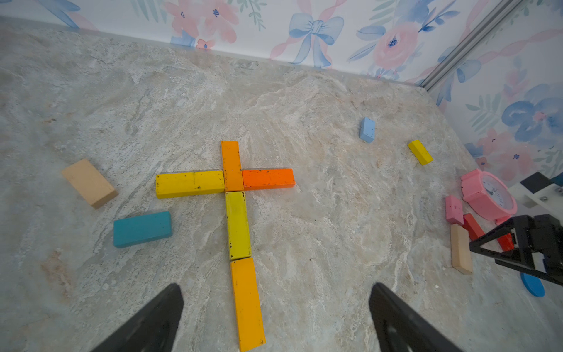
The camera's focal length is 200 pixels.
If a crop box centered on the amber block near (x=247, y=303) were slid until it was centered on the teal block near (x=141, y=228), would it slide right or left?
Answer:
left
If I'm looking into the lens and want the amber block near (x=247, y=303) moved next to the teal block near (x=141, y=228), do I move it to my left or right?
Answer:
right
If the lime block near (x=237, y=225) were moved farther out on its current side of the gripper, which way would it go in the image, left or right?
Answer:
left
With respect to the yellow block near (x=189, y=183), does a leftward slide of the gripper in the camera image move it toward it or away from it?
Answer:
toward it
